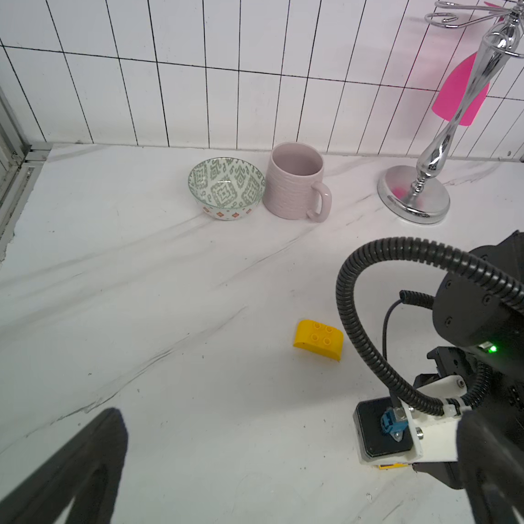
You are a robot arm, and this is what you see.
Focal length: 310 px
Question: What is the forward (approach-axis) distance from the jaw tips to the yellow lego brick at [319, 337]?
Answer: 238 millimeters from the fingertips.

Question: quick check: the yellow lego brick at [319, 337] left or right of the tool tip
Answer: Right!

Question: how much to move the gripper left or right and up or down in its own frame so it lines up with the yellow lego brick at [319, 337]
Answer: Move the gripper 33 millimeters right and 179 millimeters down.

